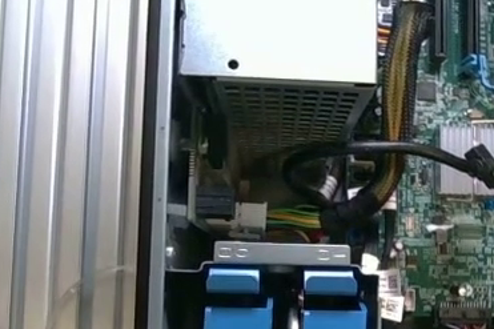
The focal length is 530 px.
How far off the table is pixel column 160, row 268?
172 millimetres.
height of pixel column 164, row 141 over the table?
173 millimetres.
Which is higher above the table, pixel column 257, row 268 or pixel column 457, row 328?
Pixel column 257, row 268.
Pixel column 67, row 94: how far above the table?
0 millimetres.
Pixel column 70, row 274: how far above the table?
0 millimetres.
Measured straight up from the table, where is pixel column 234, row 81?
166 millimetres.
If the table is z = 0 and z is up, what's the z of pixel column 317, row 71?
167 millimetres.
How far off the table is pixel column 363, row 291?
156 millimetres.
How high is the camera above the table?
329 millimetres.
